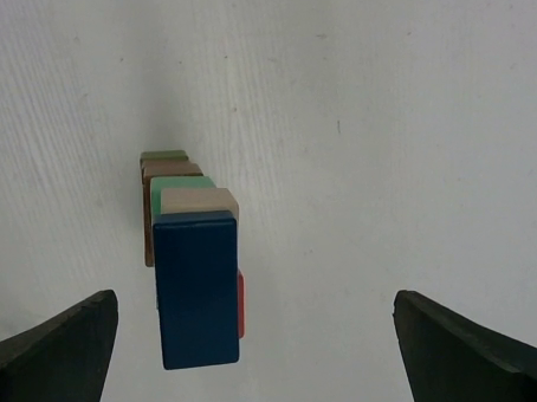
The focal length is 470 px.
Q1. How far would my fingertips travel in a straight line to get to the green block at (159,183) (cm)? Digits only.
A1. 8.9

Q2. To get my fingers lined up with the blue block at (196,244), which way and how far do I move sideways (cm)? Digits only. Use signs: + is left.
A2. +2.3

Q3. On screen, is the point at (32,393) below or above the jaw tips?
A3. below

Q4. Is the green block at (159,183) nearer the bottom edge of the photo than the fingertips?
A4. no

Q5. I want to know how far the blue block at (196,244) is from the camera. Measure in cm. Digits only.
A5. 16.4

